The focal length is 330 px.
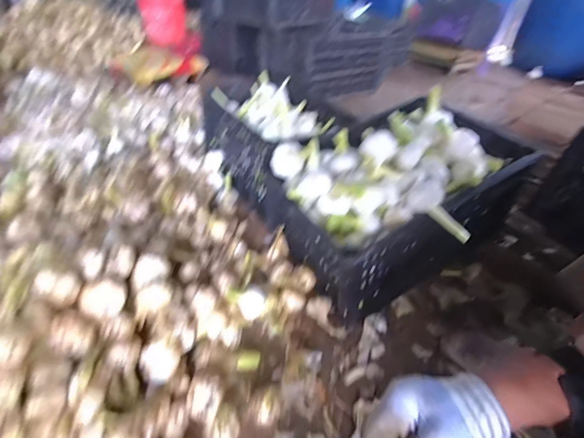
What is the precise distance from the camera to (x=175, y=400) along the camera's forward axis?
485mm

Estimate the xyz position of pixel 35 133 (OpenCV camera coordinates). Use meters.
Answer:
(-0.816, -0.272, 1.037)

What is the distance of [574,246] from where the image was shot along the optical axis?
2.336 feet

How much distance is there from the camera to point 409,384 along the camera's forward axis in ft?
0.931

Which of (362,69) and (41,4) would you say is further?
(41,4)

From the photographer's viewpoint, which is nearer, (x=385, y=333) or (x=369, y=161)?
(x=369, y=161)

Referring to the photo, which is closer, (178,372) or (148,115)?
(178,372)

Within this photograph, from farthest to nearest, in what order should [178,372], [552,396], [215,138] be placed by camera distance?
1. [215,138]
2. [178,372]
3. [552,396]

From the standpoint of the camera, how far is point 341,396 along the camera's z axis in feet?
1.750

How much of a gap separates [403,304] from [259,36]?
111.6 centimetres

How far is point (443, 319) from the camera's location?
65.8cm

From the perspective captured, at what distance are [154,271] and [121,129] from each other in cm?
81.7

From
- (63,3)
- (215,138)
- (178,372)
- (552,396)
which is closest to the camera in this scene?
(552,396)

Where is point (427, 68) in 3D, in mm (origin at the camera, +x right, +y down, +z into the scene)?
(792, -877, 1898)

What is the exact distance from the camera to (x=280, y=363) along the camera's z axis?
1.916 feet

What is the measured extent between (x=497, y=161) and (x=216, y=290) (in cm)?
54.5

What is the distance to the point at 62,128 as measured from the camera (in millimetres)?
1096

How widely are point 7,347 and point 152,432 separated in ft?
0.639

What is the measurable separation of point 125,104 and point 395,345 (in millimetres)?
1342

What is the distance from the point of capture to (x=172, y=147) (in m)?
1.085

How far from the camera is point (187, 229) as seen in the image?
750mm

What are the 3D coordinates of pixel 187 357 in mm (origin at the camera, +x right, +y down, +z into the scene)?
(-173, 229, 539)

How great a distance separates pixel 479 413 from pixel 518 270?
0.572 m
